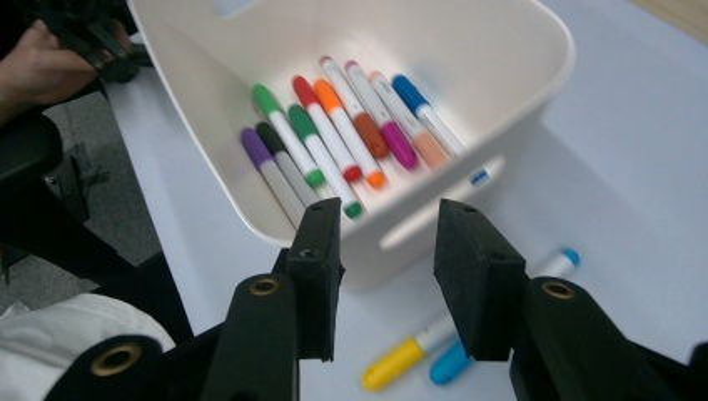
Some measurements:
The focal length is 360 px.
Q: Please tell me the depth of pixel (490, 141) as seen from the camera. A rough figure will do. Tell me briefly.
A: From the viewpoint of this photo, pixel (490, 141) is 6 inches away.
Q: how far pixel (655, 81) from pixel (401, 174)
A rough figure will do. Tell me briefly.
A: A straight line from pixel (655, 81) to pixel (401, 174) would be 9 inches long.
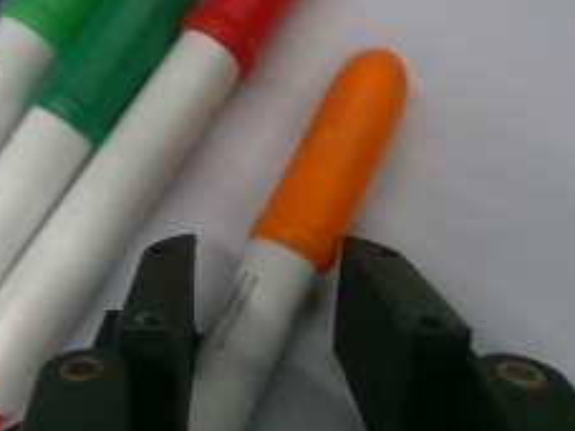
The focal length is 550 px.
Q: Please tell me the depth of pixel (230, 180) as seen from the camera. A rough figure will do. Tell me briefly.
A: From the viewpoint of this photo, pixel (230, 180) is 5 inches away.
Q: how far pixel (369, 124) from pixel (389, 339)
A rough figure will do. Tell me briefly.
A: A straight line from pixel (369, 124) to pixel (389, 339) would be 2 inches long.
